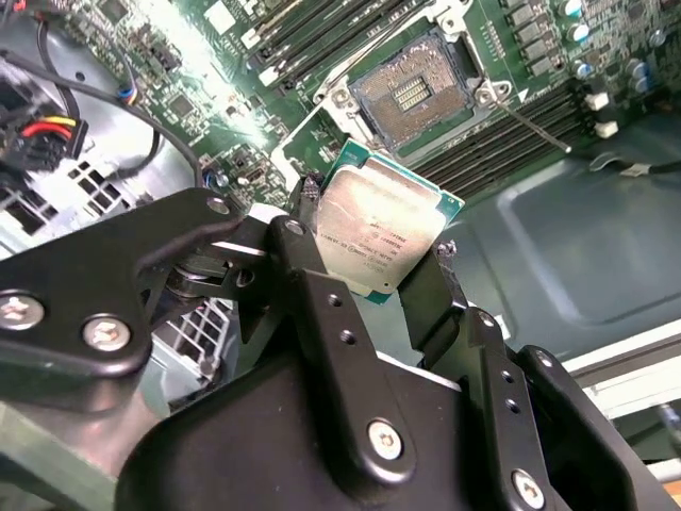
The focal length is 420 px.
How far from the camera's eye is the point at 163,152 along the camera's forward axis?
29.2cm

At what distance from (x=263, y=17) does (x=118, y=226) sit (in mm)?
192

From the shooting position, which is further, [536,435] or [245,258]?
[245,258]

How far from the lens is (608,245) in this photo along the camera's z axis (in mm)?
213

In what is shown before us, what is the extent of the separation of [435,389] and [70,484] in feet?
0.216

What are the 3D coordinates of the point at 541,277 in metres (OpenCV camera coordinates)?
(0.107, 0.013, 0.221)

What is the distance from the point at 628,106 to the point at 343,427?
28.6 cm

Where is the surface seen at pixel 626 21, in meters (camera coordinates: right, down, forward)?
(0.158, -0.127, 0.229)

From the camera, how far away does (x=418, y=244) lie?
0.149m

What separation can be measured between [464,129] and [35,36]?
0.255 metres

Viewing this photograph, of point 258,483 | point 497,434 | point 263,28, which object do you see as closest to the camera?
point 258,483

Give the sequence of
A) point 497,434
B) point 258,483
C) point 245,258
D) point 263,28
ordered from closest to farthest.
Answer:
1. point 258,483
2. point 497,434
3. point 245,258
4. point 263,28

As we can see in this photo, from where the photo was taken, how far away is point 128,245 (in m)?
0.079

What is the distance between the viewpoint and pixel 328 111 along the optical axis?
0.827ft

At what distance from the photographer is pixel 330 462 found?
6.2cm

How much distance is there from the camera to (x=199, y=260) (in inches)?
3.98

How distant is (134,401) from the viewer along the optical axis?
64mm

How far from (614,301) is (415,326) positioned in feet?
0.358

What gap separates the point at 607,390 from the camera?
173 mm

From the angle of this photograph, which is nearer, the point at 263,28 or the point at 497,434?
the point at 497,434

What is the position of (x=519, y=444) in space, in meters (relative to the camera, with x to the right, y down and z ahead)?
(0.033, 0.035, 0.076)

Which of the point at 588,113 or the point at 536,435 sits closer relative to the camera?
the point at 536,435

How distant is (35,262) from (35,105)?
21.1cm
